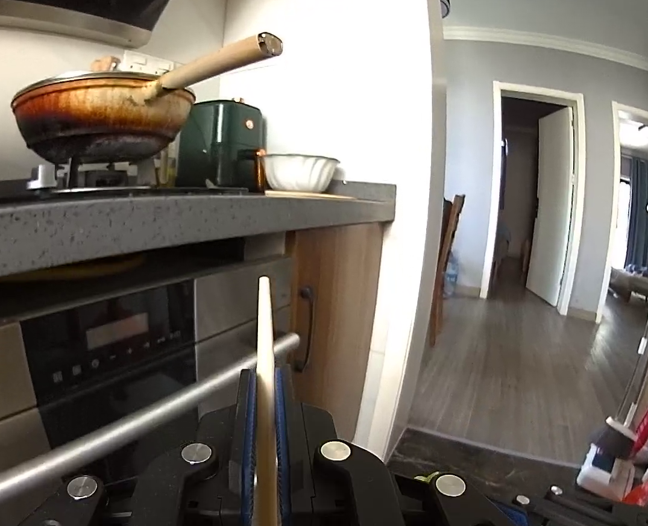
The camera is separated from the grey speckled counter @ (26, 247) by 18.0 cm.
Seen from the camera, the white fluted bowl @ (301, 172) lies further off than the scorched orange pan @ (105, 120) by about 40.8 cm.
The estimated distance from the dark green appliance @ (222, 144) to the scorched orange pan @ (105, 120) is 48.7 cm.
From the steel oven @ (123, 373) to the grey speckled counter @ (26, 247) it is 16.4 cm.
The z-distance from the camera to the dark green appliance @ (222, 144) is 88.5 cm.
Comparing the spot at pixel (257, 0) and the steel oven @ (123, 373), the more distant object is the spot at pixel (257, 0).
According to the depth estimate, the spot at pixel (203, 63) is 37.2 cm from the camera.
